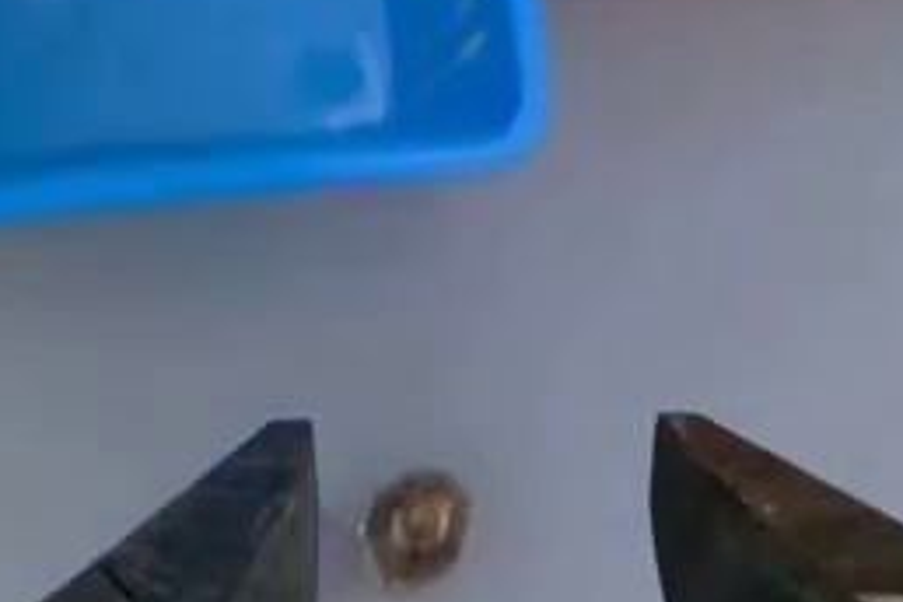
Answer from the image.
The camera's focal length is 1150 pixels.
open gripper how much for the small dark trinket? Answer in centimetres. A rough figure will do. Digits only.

2

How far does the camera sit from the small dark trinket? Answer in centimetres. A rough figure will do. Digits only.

19

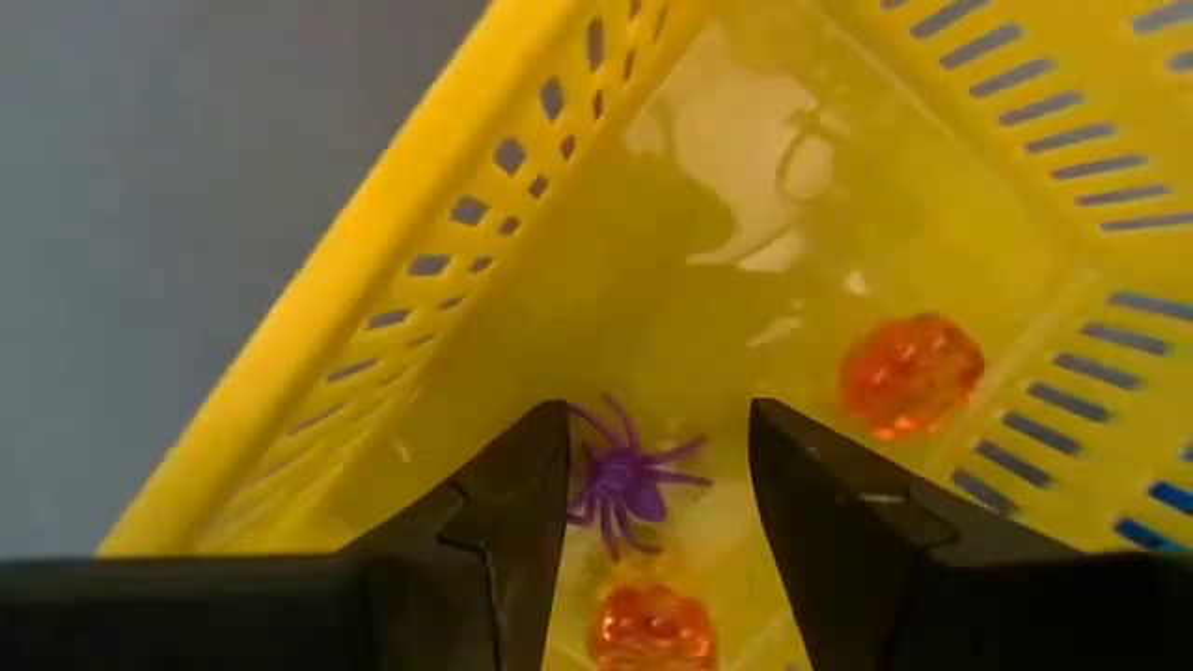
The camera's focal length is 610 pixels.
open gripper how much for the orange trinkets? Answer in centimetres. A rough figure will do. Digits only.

2

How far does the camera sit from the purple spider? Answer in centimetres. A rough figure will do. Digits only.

11

